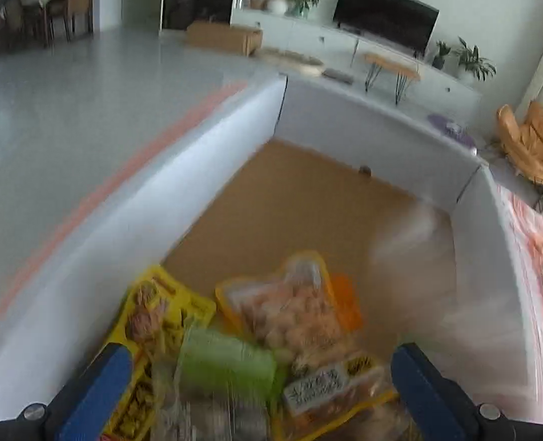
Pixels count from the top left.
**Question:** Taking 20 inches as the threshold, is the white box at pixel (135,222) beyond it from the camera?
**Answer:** No.

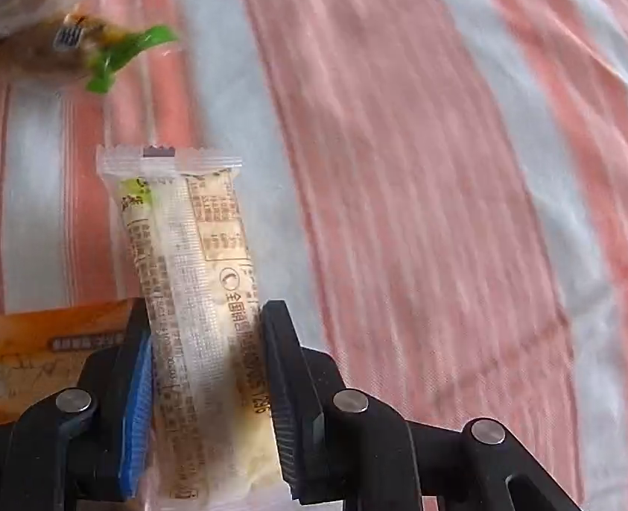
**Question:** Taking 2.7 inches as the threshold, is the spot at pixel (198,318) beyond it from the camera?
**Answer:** Yes.

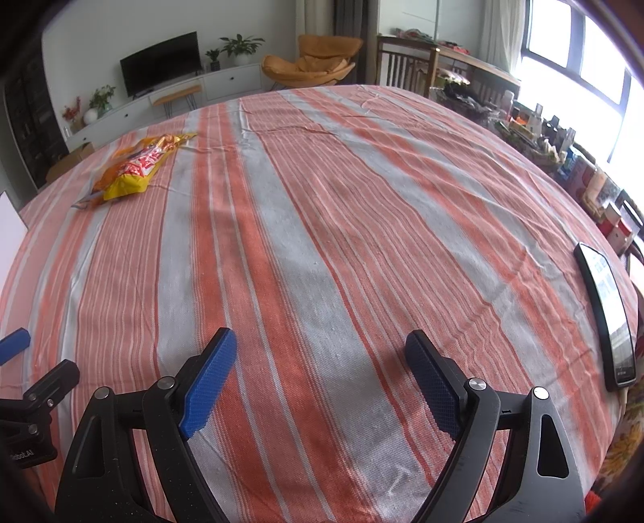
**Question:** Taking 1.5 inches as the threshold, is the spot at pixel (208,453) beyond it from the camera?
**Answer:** Yes.

